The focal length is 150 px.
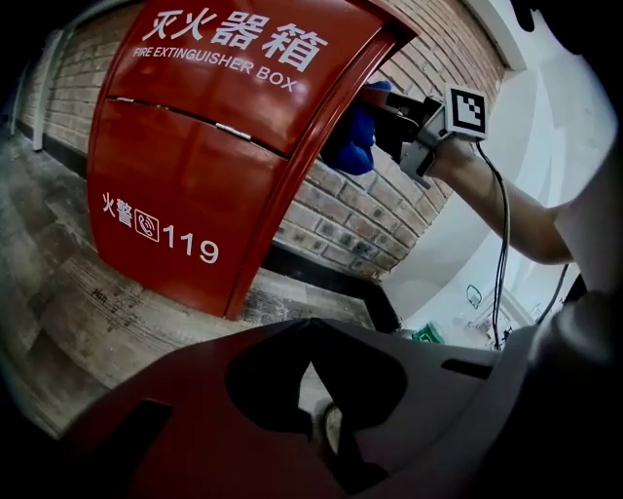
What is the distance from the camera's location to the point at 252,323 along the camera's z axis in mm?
297

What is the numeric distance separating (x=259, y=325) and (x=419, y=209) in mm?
584

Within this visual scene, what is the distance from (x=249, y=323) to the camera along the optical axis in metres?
0.293

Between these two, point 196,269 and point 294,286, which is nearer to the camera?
point 196,269

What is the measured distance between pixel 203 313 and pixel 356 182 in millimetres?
474

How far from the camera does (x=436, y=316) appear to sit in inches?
17.20

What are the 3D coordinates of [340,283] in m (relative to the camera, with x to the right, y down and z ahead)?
(0.109, 0.131, 0.529)

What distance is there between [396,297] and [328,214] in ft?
1.293

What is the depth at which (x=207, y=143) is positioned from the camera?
10.9 cm

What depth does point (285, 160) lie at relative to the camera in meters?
0.130

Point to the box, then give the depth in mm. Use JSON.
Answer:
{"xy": [205, 156], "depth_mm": 115}

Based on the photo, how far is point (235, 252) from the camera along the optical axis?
0.581ft

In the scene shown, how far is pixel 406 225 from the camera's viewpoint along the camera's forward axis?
0.453 metres

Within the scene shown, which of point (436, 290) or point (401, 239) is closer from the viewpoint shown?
point (436, 290)

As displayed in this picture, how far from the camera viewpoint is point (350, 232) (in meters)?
0.443

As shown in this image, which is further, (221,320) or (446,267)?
(446,267)

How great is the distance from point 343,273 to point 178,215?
0.474 metres

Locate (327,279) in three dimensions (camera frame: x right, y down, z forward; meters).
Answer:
(0.059, 0.112, 0.510)
